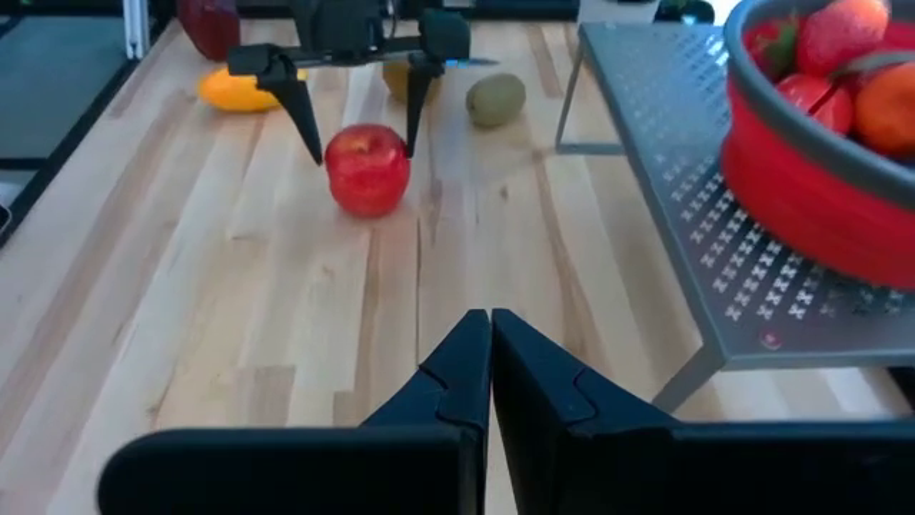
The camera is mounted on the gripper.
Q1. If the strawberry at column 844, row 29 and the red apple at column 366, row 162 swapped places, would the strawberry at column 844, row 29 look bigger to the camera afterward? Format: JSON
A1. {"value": "no"}

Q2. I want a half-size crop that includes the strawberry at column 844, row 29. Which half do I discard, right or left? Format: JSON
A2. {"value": "left"}

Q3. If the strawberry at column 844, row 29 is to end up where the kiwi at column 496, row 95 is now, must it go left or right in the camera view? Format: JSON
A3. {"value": "left"}

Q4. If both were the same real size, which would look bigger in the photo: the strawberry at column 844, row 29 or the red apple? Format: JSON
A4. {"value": "the strawberry"}

